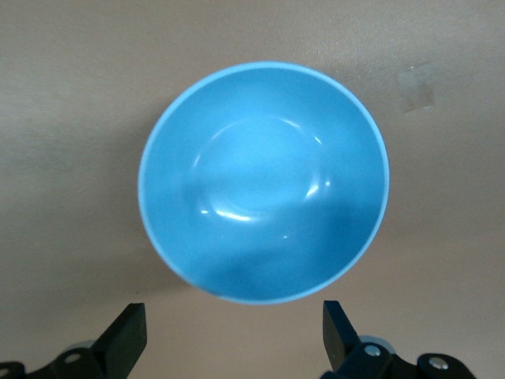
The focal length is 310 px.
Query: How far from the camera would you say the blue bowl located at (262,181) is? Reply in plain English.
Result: In this image, the depth of the blue bowl located at (262,181) is roughly 203 millimeters.
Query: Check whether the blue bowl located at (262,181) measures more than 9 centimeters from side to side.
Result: Yes.
